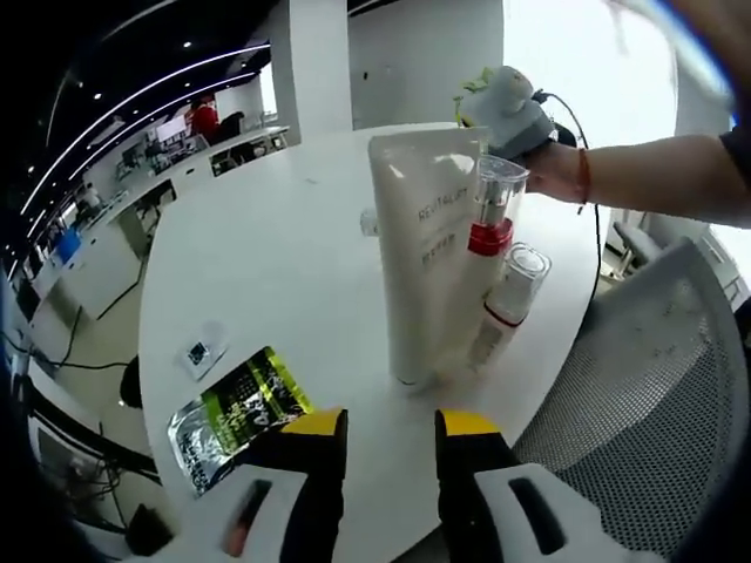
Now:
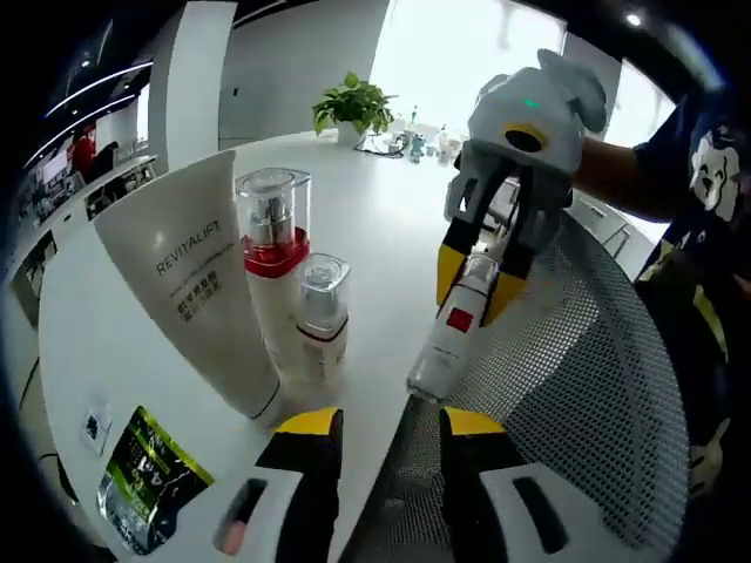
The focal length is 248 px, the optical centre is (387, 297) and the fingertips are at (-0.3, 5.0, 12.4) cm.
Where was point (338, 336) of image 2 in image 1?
[520, 324]
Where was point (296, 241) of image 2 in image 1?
[505, 227]
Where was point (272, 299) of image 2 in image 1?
[474, 275]
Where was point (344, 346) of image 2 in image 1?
[512, 338]
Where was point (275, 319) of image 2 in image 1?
[467, 295]
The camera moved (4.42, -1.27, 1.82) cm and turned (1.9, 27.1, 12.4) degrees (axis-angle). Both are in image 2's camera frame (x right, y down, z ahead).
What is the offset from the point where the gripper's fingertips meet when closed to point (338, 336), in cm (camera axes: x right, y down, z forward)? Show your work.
Same point in image 1: (520, 324)
Lens distortion: too large to triangulate
Depth ≈ 15.2 cm
Right of the camera = (x − centre x) × depth ÷ focal length = (338 − 387) × 15.2 ÷ 248 = -3.0 cm
Down from the camera = (y − centre y) × depth ÷ focal length = (336 − 297) × 15.2 ÷ 248 = 2.4 cm
From the fingertips = (right, down, depth) − fingertips = (-3.0, 2.4, 15.2) − (-0.3, 5.0, 12.4) = (-2.7, -2.6, 2.8) cm
Between the fingers? no
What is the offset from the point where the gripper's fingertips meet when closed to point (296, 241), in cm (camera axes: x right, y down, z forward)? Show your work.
Same point in image 1: (505, 227)
Lens distortion: too large to triangulate
Depth ≈ 13.2 cm
Right of the camera ≈ -5.2 cm
Down from the camera ≈ -3.2 cm
From the fingertips = (right, down, depth) − fingertips = (-5.2, -3.2, 13.2) − (-0.3, 5.0, 12.4) = (-4.9, -8.2, 0.8) cm
Between the fingers? no
